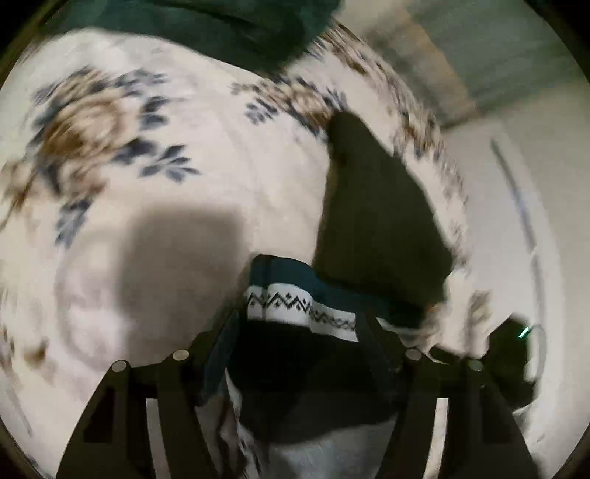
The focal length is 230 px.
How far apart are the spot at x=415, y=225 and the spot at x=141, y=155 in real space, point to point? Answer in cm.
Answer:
34.1
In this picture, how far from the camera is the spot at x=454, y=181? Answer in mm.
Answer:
707
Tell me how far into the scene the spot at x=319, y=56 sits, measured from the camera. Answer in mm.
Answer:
331
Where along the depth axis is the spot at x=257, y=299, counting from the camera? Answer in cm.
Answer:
13.5
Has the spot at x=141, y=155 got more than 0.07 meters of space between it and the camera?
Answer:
yes
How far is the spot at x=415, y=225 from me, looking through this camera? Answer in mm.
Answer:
300
